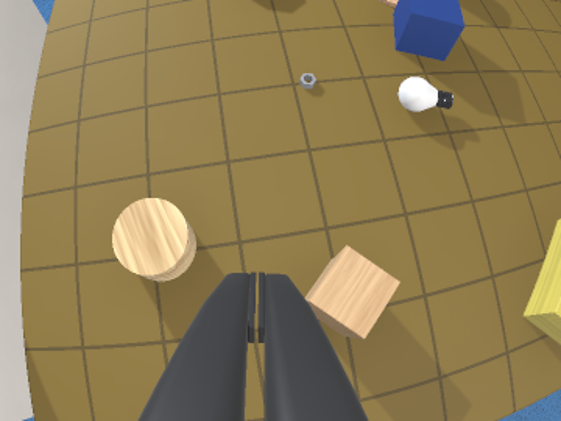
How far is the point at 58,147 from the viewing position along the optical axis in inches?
8.99

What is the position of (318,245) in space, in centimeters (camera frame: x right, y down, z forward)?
(2.2, 2.0, 21.7)

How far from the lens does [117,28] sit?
0.854 ft

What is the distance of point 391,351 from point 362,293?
2.43 inches

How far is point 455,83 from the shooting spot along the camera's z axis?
0.257 meters

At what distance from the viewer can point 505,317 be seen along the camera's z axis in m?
0.208

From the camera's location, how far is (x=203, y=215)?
21.9cm

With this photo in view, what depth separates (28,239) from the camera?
209mm

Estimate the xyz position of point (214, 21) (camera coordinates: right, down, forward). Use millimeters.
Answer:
(-50, -145, 264)

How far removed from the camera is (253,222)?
0.720 feet

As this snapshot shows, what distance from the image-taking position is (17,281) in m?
0.451

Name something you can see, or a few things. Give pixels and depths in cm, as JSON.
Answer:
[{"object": "bulb", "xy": [423, 95], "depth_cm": 22.7}, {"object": "cylinder", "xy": [153, 239], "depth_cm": 18.8}, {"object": "block", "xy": [351, 293], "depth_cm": 16.5}, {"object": "nut", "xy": [307, 77], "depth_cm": 24.8}]

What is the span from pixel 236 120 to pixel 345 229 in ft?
0.318

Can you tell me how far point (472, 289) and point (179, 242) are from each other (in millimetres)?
174
